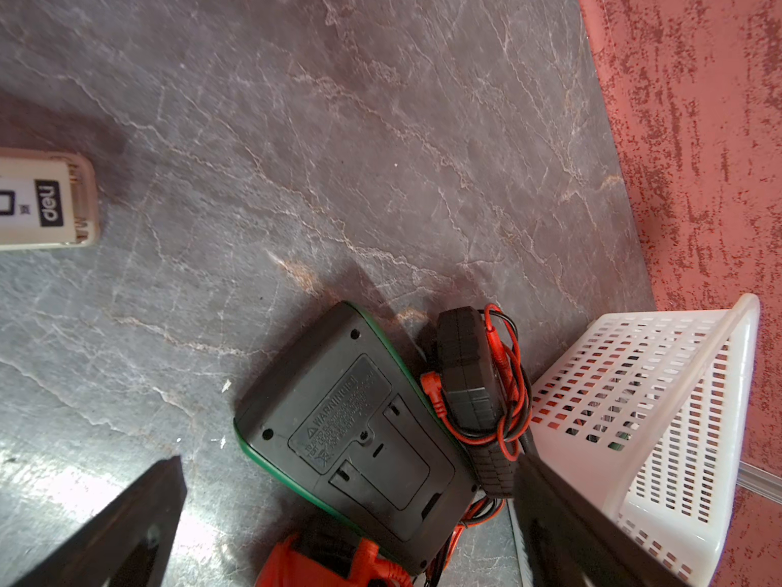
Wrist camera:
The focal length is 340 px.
the basket at (642, 397) less than 60 cm from the end effector fingertips
Answer: yes
